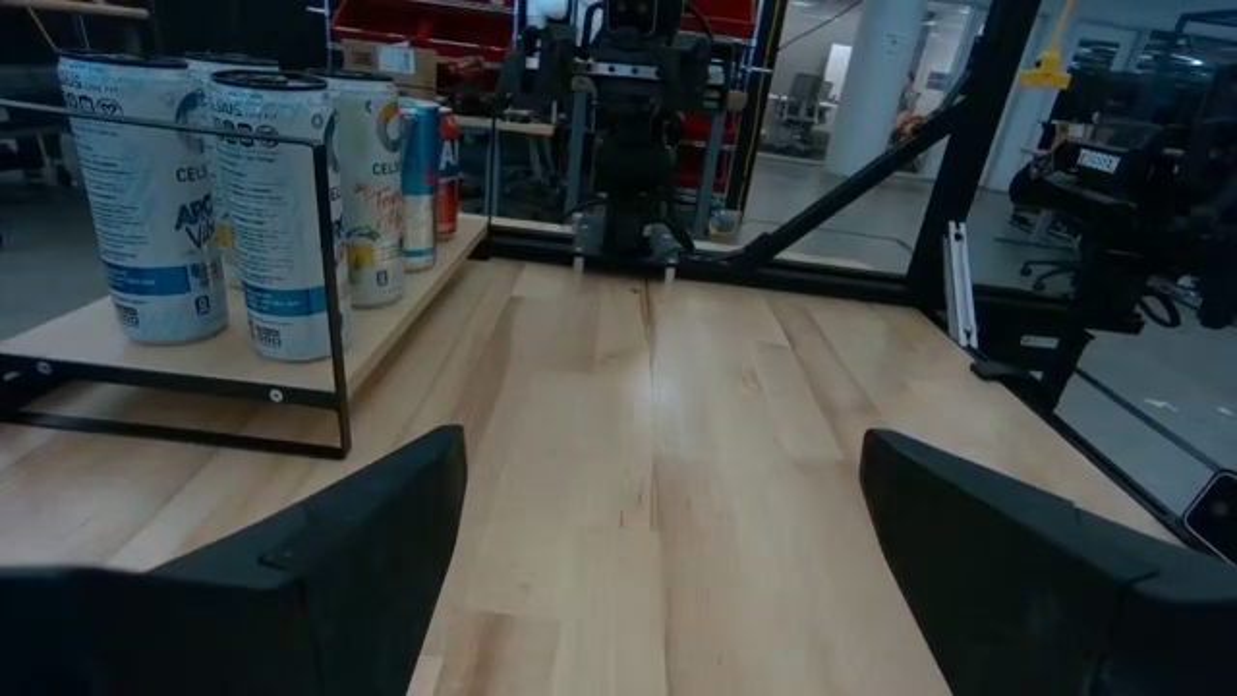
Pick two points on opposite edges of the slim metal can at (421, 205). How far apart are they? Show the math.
True span ≈ 13.5 cm
Edge pixels: (419, 99), (423, 267)
Span in pixels = sqrt((423 - 419)^2 + (267 - 99)^2) = 168 px
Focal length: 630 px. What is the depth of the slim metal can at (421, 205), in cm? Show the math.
Depth = focal length * true span / span in pixels = 630 * 13.5 / 168 = 50.6 cm
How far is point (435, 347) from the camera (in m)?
0.51
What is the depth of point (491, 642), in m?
0.27
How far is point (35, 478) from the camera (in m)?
0.32
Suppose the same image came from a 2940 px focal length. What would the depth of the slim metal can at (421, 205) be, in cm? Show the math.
Depth = focal length * true span / span in pixels = 2940 * 13.5 / 168 = 236.2 cm
